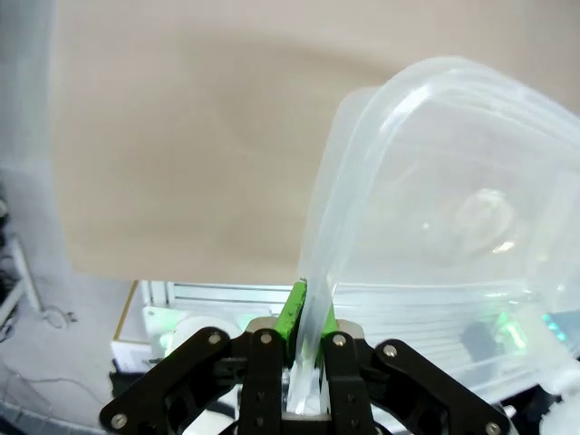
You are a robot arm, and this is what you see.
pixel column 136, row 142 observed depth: 28.4 centimetres
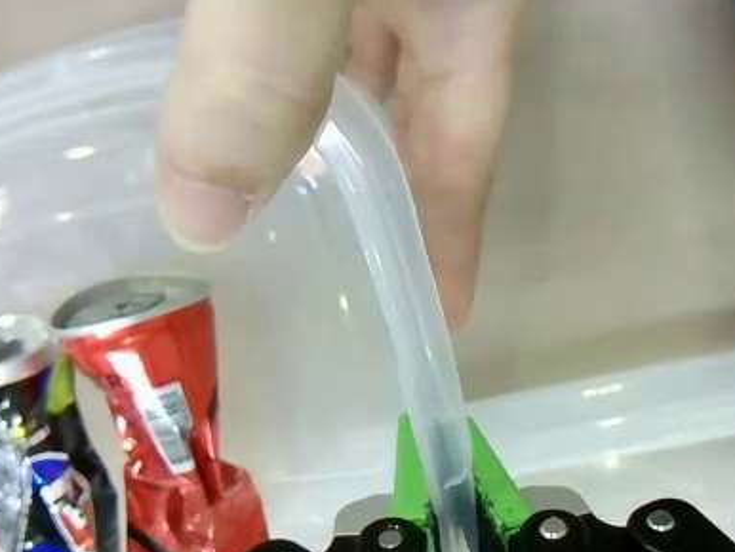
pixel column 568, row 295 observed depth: 33.8 centimetres
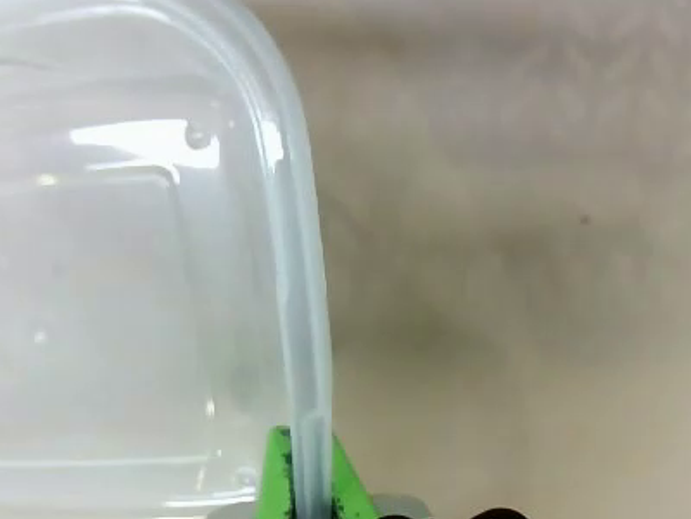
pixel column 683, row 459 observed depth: 24.0 centimetres
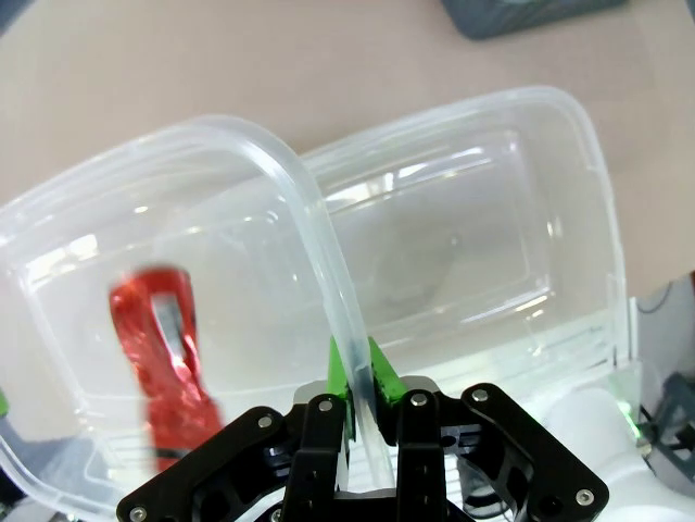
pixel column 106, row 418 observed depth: 45.6 centimetres
